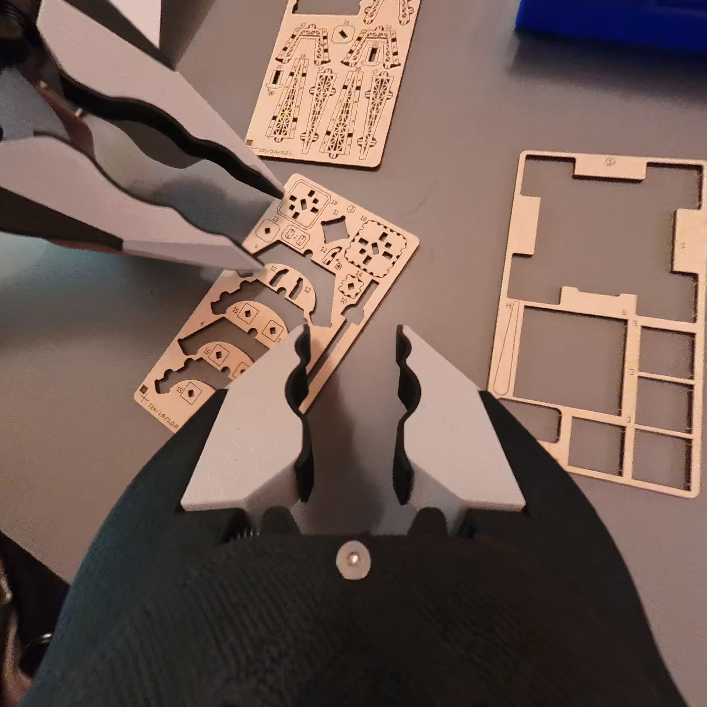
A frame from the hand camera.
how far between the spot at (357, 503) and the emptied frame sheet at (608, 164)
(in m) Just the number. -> 0.220
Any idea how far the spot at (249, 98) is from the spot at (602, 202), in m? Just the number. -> 0.224
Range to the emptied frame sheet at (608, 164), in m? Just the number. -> 0.157
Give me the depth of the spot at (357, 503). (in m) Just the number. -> 0.149
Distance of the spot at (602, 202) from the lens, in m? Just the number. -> 0.157
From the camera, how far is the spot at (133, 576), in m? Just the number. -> 0.051
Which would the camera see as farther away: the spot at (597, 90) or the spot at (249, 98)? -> spot at (249, 98)
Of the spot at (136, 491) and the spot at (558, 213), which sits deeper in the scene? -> spot at (558, 213)
